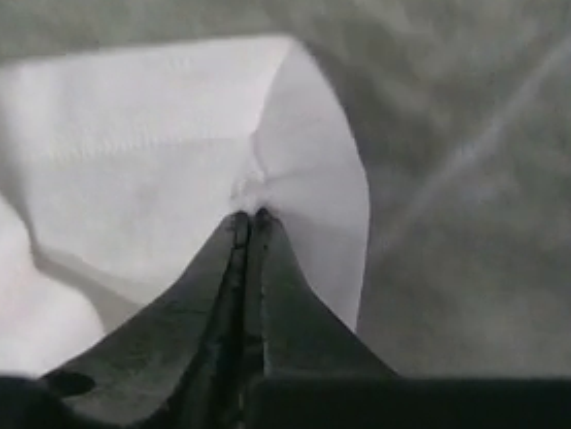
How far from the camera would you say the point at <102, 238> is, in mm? 198 mm
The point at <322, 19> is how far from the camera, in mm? 182 mm
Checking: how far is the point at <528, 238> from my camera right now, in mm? 197 mm
